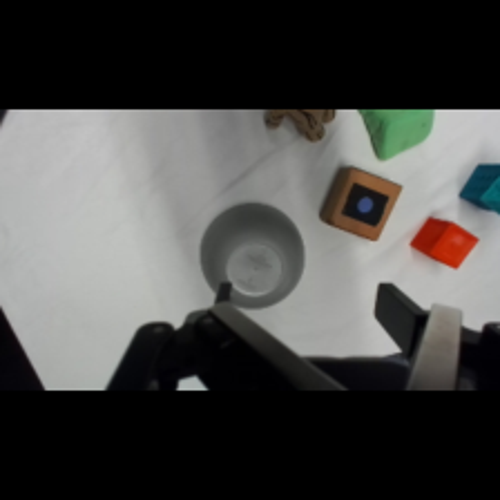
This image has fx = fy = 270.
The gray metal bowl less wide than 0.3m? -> yes
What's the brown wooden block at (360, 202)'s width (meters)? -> 0.098
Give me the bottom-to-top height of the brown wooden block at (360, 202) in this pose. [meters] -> 0.038
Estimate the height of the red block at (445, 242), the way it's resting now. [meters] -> 0.054
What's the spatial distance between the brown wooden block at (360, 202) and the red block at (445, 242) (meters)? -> 0.149
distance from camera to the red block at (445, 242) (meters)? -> 0.418
